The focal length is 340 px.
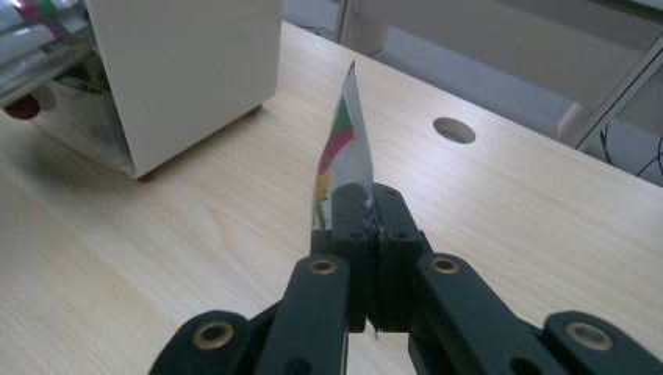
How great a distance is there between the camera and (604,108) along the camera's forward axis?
4.182 ft

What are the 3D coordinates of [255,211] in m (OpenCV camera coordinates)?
(-0.054, 0.018, 0.247)

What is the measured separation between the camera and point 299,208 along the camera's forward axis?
25.7 centimetres

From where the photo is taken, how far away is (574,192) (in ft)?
1.106

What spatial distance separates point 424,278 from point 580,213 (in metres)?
0.327

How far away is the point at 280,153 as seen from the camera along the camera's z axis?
0.296 metres

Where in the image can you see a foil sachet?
(341, 153)

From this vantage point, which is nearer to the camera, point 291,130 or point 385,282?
point 385,282

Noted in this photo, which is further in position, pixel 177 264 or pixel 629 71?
pixel 629 71

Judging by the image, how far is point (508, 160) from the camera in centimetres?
35.6

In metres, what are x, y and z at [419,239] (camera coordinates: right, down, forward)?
(0.020, 0.012, 0.077)

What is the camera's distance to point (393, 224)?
0.275 feet

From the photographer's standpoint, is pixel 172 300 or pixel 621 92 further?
pixel 621 92

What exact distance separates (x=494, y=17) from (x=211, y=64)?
138.5 cm

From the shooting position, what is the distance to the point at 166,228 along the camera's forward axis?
0.223 metres

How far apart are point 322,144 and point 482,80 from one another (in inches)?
78.10

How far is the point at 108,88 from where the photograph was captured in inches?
7.28

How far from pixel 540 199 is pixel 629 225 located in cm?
8.6
